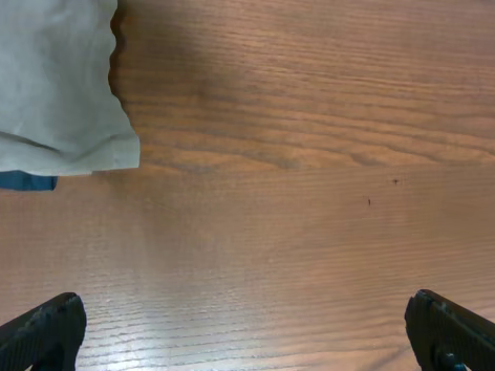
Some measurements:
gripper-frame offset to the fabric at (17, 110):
Left 134 mm, up 26 mm and forward 126 mm.
